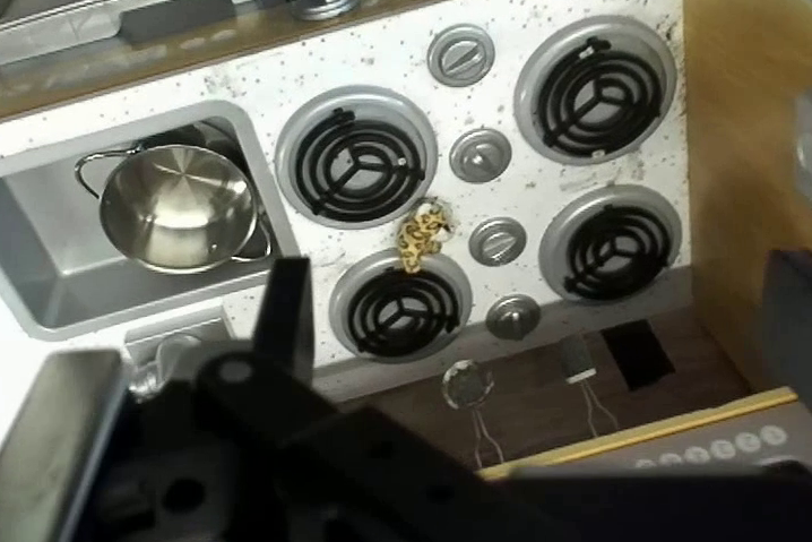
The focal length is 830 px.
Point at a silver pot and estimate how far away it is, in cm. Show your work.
Position in the image: (176, 201)
Edges: (101, 224), (252, 187)
Size in pixels = sqrt((252 - 101)**2 + (224 - 187)**2) = 155 px
Physical size ~ 13.1 cm
Distance = focal length * physical size / size in pixels = 830 * 13.1 / 155 = 70.1 cm
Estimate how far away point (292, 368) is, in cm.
12.4
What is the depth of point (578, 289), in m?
0.753
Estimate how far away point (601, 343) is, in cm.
80.9
